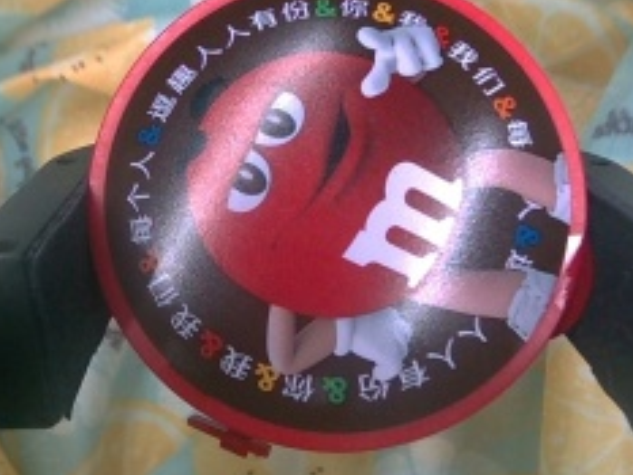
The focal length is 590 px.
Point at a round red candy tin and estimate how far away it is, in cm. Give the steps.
Position in the image: (338, 183)
Edge pixels: (93, 207), (582, 207)
Size in pixels = 582 - 93 = 489 px
Real size: about 7.0 cm
Depth = focal length * real size / size in pixels = 590 * 7.0 / 489 = 8.4 cm
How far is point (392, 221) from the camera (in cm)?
8.4
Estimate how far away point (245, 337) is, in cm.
8.4
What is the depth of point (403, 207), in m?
0.08
